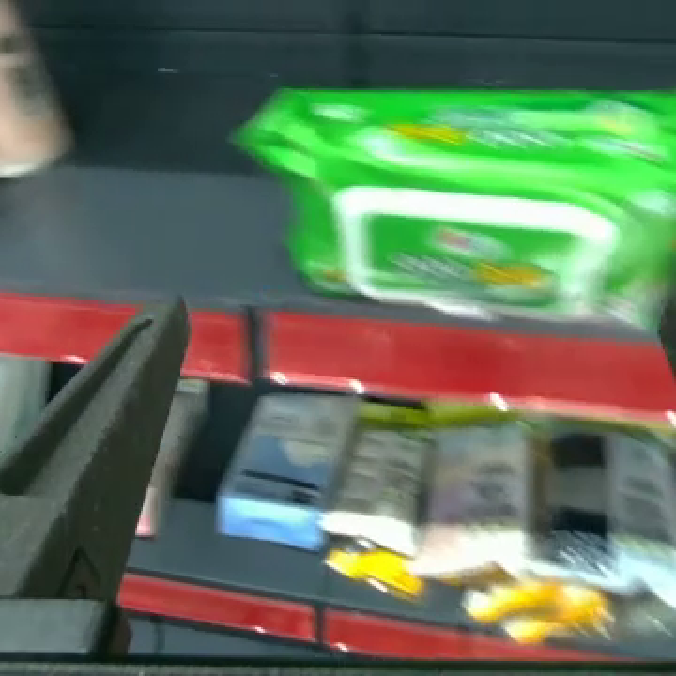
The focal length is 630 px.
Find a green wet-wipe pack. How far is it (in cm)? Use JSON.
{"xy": [498, 203], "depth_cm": 26.3}
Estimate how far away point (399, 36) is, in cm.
51.5
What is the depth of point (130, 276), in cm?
37.5
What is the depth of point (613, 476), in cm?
61.4
